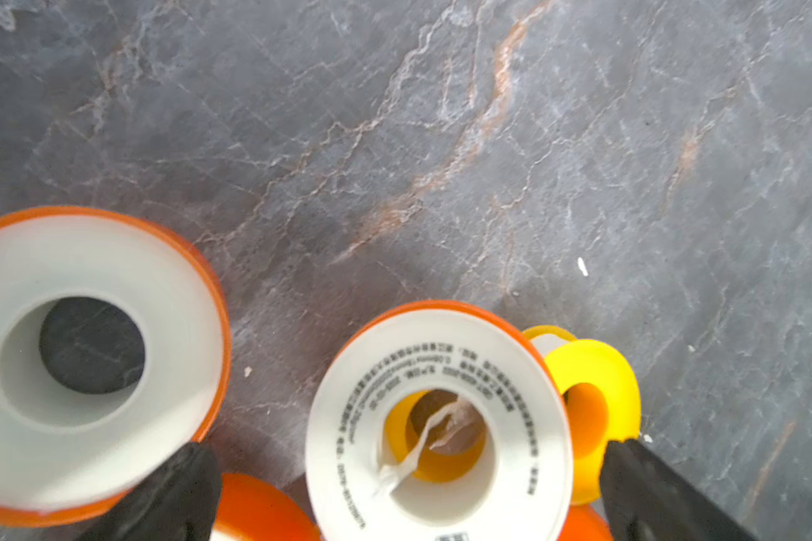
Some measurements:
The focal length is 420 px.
1. How much should the hand move up or down, in its own frame, to line up with the orange-flanged white sealing tape spool seen at <456, 531>? I need it in inches. Number only. Count down as positive.
0.8
2. The orange-flanged white sealing tape spool seen at <456, 531>, left or right of the fingertips, and how much? I need it in inches. Number only. Use signs: + is right.
0.5
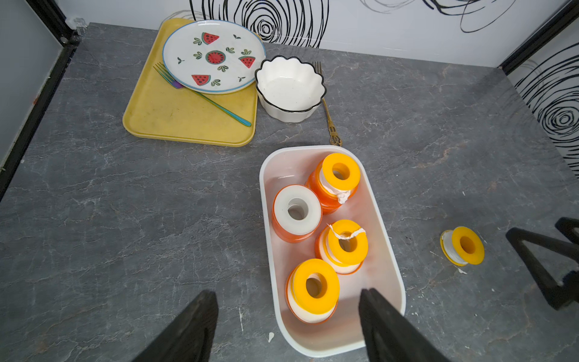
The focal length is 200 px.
3. How much should the hand move up or down, in its own frame, to line up with the yellow tray seen at <167, 113>? I need it in inches. Number only. Count down as positive.
-1.0
4. The yellow-flanged spool seen at <463, 249>, left or right of the fingertips, and how much? I need it in inches. Number only. Use signs: + is right.
11.9
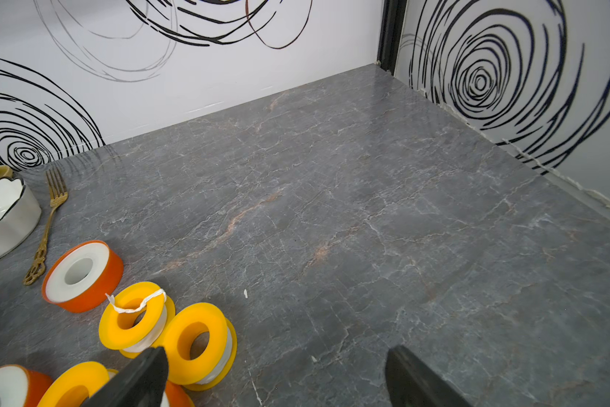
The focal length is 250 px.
5. How much should the hand move up or down, in its own frame, to line up with the yellow spool seen at <198, 374>? I need it in inches. Number only. Positive means down.
3.5
6. The orange spool seen at <76, 287>, left or right of the fingertips, and how much? I need it in inches. Number only. Count right as positive.
-8.1
